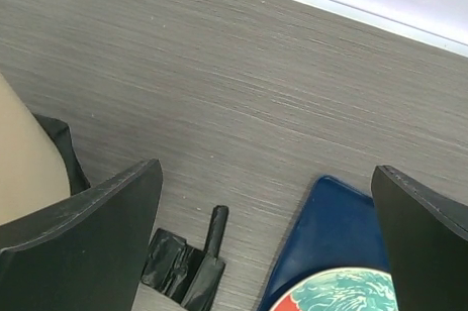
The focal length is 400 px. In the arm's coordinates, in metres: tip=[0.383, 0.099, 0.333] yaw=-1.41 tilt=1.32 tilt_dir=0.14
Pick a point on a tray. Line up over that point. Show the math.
Tray: pixel (336, 232)
Going straight down, the gripper lands at: (238, 266)
Offset right in the picture ≈ 0.111 m
Offset up in the picture ≈ 0.039 m
Picture right, in the arm's axes = (cos(yaw), sin(yaw)) = (cos(-1.41), sin(-1.41)) = (0.160, -0.987)
Picture up, in the arm's axes = (-sin(yaw), cos(yaw)) = (0.987, 0.160)
Move = offset right · picture right + offset up · picture up = 0.111 · (0.160, -0.987) + 0.039 · (0.987, 0.160) = (0.056, -0.103) m
Goal = tip + move = (0.383, 0.099) + (0.056, -0.103) = (0.439, -0.004) m
Distance to move = √(0.056² + (-0.103)²) = 0.117 m
Lined up to begin with (within 0.02 m)? 0.117 ≥ 0.02, so no
